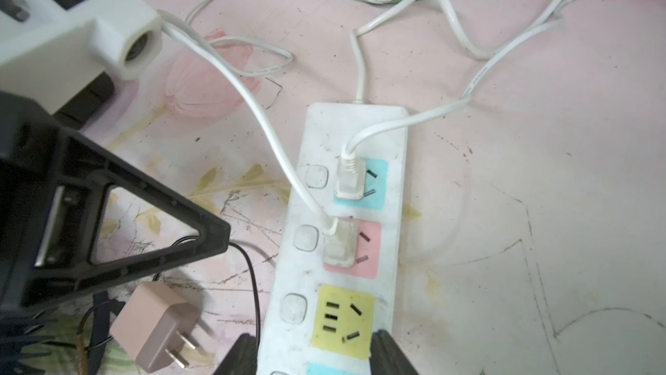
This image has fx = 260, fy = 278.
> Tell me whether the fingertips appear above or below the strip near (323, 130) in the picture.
below
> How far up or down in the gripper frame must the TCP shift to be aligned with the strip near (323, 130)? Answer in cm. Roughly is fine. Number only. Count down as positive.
-4
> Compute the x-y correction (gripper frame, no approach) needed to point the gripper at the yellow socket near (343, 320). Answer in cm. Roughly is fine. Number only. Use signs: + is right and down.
[2, 5]
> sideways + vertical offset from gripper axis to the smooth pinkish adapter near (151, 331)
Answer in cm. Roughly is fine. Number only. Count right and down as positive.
[-11, 7]
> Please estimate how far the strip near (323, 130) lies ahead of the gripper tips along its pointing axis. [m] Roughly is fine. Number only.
0.14
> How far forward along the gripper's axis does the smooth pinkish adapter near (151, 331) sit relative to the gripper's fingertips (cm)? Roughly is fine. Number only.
6
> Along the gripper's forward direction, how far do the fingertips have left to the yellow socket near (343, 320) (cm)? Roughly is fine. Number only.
5
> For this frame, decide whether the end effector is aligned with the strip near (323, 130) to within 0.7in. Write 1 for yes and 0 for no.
0
